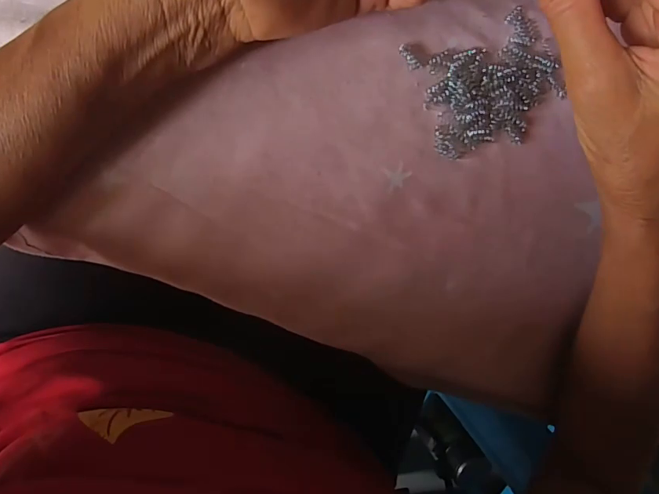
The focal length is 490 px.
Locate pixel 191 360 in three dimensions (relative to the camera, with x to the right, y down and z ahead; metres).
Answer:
(-0.088, 0.074, 0.298)

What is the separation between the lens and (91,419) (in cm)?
20.0

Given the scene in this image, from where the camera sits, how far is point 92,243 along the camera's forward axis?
0.698 ft

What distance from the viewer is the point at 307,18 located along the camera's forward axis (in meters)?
0.176

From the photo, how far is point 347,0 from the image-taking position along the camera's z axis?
0.185 meters

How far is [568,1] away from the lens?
14.4cm

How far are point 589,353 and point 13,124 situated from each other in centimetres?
28.6

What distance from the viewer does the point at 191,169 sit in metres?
0.214

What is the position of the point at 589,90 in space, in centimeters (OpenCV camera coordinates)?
(9.8, -5.5, 15.3)

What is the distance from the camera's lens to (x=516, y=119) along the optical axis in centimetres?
23.9

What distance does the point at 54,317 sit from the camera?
0.298 m

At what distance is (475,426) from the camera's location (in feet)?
1.932

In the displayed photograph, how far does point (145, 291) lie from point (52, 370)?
88 mm

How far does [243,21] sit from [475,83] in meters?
0.124

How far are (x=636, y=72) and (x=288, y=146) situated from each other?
155 millimetres

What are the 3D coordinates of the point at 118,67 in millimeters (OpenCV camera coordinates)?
(-76, -66, 157)
